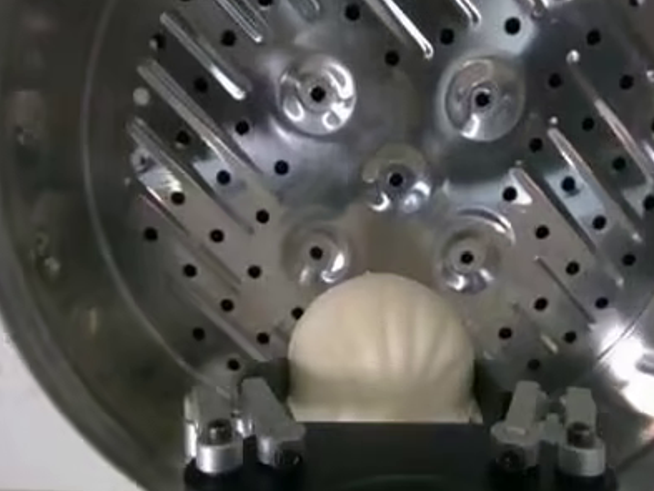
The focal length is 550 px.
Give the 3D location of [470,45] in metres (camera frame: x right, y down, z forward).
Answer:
(0.062, -0.086, 0.231)

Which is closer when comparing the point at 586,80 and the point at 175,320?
the point at 586,80

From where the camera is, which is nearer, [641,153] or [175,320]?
[641,153]

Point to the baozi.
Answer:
(380, 347)

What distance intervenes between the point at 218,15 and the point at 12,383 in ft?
1.267

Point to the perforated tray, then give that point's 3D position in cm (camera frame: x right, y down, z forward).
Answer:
(383, 133), at (2.6, -5.0, 24.4)

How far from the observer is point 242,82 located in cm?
24.1

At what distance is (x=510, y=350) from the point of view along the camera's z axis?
0.895 feet

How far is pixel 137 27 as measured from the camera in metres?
0.235

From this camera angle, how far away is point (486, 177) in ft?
0.810

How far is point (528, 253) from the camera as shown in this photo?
0.257 m

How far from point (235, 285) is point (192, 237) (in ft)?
0.103

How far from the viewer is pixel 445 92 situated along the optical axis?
23.7 centimetres

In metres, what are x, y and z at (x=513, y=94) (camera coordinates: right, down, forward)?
(0.083, -0.067, 0.236)

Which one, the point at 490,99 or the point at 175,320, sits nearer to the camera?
the point at 490,99

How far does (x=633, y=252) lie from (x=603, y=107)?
0.072 metres

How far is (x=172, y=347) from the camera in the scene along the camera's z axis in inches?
10.75

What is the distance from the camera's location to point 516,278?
26.0 cm

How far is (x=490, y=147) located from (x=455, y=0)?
2.53 inches
